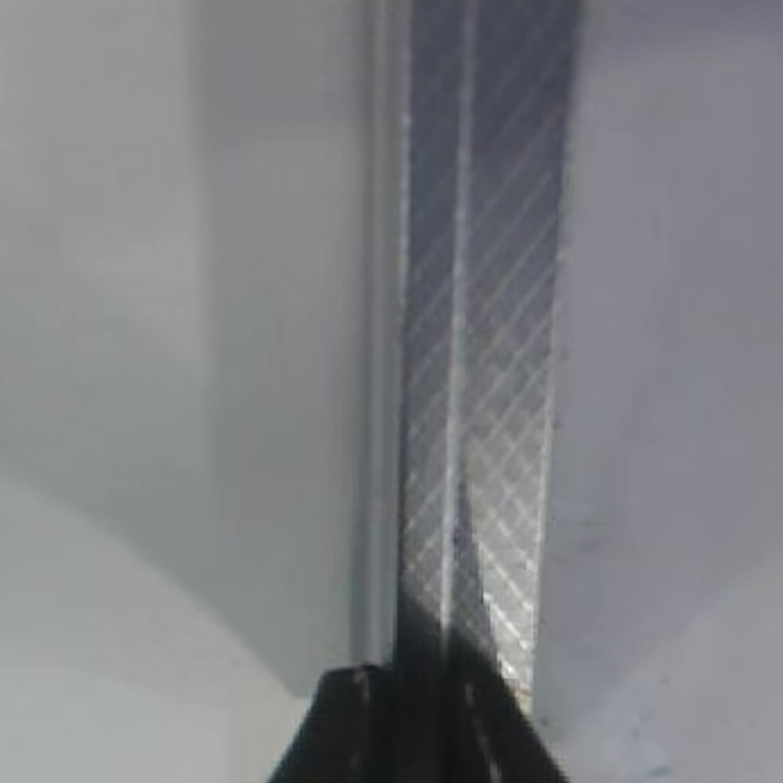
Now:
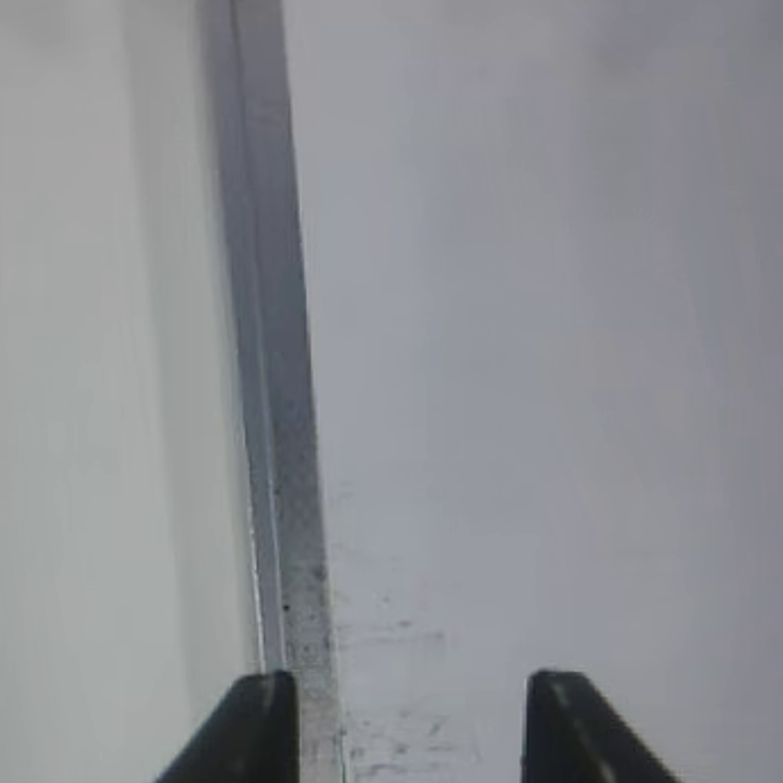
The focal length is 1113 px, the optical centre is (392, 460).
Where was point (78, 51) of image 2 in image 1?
out of view
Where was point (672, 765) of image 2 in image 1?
out of view
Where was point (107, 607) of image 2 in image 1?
[86, 740]
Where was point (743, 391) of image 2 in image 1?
out of view
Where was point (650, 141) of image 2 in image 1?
out of view
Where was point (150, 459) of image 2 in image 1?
[186, 458]
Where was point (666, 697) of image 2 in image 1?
out of view
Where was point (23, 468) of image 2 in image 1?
out of view
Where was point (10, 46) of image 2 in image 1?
out of view
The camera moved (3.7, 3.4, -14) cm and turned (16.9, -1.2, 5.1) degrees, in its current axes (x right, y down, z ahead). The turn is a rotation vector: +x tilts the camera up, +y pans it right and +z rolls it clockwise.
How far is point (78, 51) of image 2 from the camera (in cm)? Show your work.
In image 1: out of view, so can't triangulate
Depth by eye ≈ 23.7 cm
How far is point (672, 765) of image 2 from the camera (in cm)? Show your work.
In image 1: out of view, so can't triangulate
Depth by eye ≈ 27.5 cm
